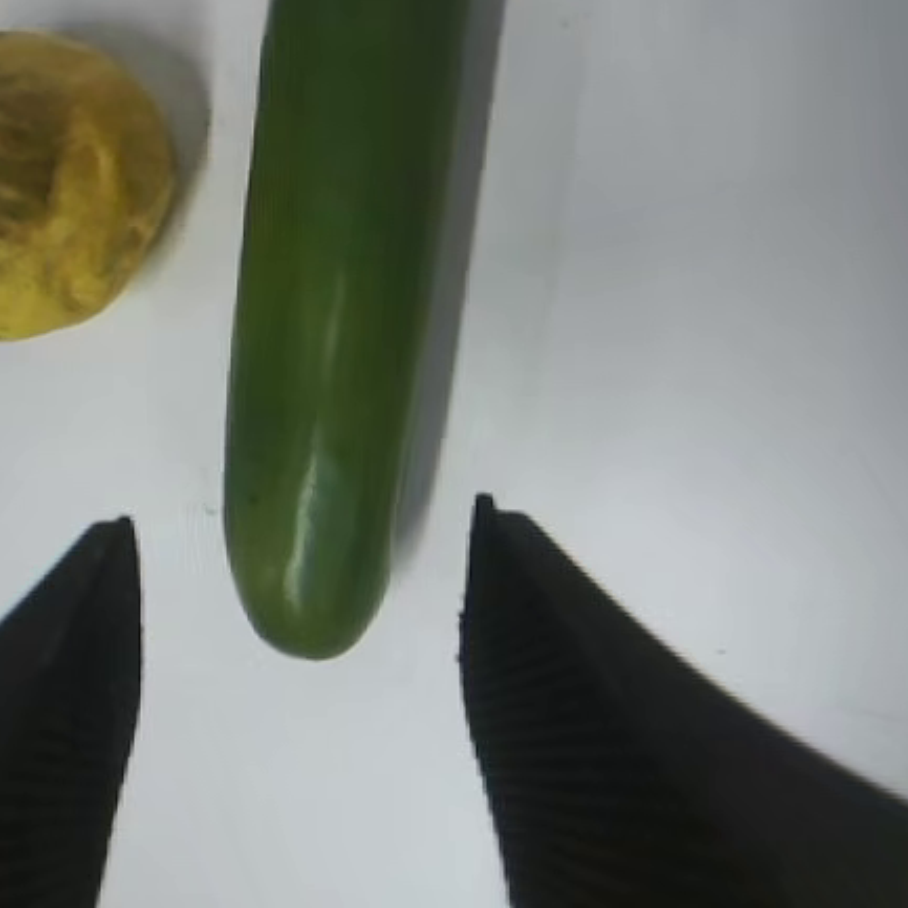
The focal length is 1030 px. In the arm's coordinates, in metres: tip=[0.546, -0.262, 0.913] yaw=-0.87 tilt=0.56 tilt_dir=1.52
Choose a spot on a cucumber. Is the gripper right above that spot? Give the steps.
Cucumber: at (338, 258)
Where the gripper would land: (511, 451)
Gap right in the image ≈ -0.026 m
Gap up in the image ≈ 0.043 m
Image right, in the arm's axes = (cos(yaw), sin(yaw)) = (cos(-0.87), sin(-0.87)) = (0.645, -0.764)
Image up, in the arm's axes = (-sin(yaw), cos(yaw)) = (0.764, 0.645)
Move = gap right × image right + gap up × image up = -0.026 × (0.645, -0.764) + 0.043 × (0.764, 0.645) = (0.016, 0.048) m
New position = tip + move = (0.546, -0.262) + (0.016, 0.048) = (0.562, -0.214) m
Length of the move = √(0.016² + 0.048²) = 0.051 m
Lined up (within 0.02 m)? 0.051 ≥ 0.02, so no
